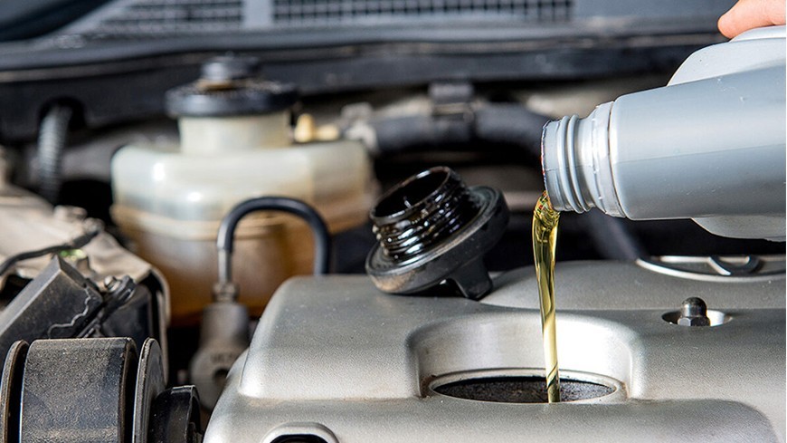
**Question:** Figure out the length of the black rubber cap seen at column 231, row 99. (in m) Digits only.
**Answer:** 0.069

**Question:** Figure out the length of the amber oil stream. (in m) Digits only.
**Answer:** 0.083

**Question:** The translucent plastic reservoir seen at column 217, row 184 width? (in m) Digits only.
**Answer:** 0.137

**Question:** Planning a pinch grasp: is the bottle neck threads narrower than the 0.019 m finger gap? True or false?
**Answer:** False.

